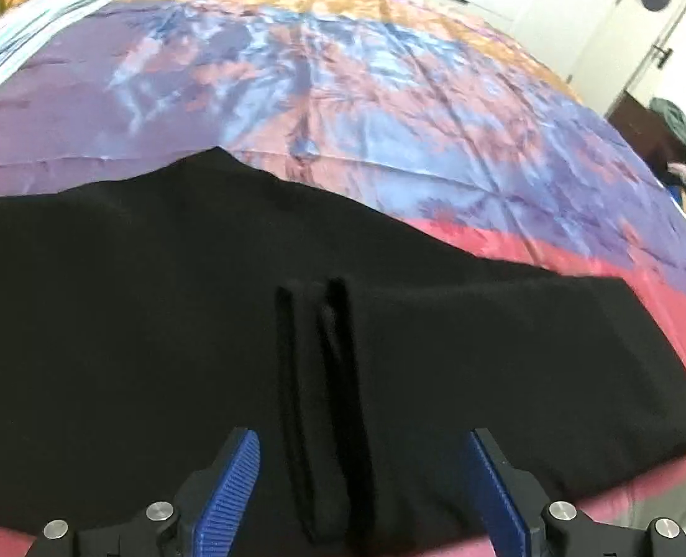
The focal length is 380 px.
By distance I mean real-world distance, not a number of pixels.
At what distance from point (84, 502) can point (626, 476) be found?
11.49 inches

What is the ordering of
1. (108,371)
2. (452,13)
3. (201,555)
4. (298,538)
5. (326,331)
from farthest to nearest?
(452,13) → (326,331) → (108,371) → (298,538) → (201,555)

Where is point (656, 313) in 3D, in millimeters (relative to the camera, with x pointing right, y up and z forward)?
(355, -25, 327)

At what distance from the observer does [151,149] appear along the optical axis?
29.9 centimetres

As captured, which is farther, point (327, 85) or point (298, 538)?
point (327, 85)

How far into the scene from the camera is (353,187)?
318 millimetres

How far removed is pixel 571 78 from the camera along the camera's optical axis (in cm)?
235.3

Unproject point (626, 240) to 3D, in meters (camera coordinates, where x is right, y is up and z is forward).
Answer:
(0.378, 0.067, 0.412)

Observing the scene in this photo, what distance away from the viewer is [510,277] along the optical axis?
260 millimetres

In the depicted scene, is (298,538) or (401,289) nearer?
(298,538)

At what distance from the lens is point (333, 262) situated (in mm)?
227

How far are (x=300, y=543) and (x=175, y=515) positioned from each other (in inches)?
3.48

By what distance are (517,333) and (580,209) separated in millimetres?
303

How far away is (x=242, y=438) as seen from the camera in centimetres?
10.1

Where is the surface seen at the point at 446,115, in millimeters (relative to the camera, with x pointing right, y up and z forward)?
(130, 215, 455)

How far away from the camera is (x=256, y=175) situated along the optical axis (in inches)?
9.95

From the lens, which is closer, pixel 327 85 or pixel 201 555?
pixel 201 555

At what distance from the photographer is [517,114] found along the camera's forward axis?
0.541 metres

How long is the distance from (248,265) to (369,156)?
194 mm

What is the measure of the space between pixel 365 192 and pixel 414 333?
0.517 ft

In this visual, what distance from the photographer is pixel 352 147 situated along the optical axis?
356 mm

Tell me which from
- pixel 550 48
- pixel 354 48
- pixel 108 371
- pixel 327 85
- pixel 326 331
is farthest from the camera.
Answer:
pixel 550 48

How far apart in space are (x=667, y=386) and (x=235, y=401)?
0.301m
